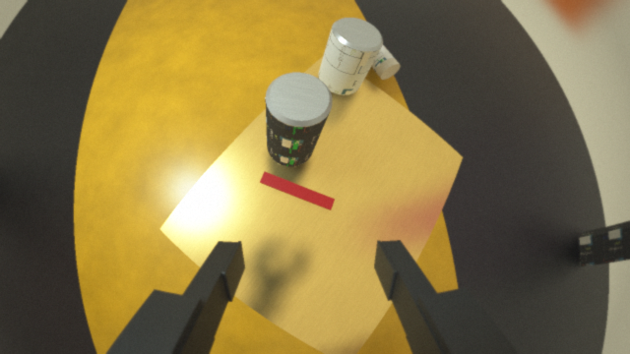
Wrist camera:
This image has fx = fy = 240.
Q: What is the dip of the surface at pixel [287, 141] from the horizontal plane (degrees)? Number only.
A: 90
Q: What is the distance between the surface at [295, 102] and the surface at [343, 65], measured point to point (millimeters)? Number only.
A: 136
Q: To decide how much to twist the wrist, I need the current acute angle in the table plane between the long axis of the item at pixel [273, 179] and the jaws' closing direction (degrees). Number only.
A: 20
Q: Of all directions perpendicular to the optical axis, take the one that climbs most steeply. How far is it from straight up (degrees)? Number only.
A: 71
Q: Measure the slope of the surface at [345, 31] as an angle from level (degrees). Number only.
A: 1
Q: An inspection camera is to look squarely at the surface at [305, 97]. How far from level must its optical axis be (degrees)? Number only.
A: 90
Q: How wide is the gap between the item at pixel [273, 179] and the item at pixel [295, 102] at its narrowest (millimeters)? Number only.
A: 17
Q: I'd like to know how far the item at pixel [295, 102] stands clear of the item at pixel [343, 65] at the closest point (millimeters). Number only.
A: 83
